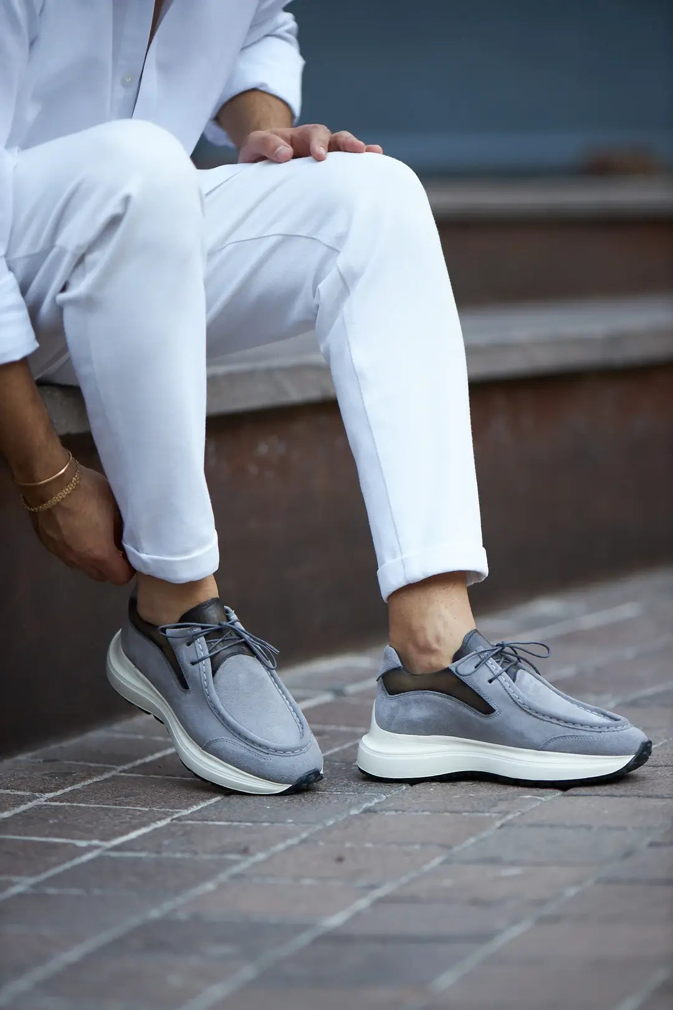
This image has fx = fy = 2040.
The vector from the shirt cuff near (262,76) to the white pants near (230,290) has a length of 0.38 m.
The gray suede shoe near (492,723) lies at roughly 2.07 m from the camera.
The estimated depth of the shirt cuff near (262,76) from the camera is 2.48 m.
The z-distance from the camera to the pant leg near (124,322) is 2.02 m.
Judging by eye, the black outsole edge near (528,783) is 2.08 m from the camera.
From where the picture was taken, the rolled pant cuff near (433,566) is about 2.07 m away.
The white pants near (230,290) have a depth from the camera of 2.23 m.
Between point (32,298) and point (329,484), the more distant from the lens is point (329,484).
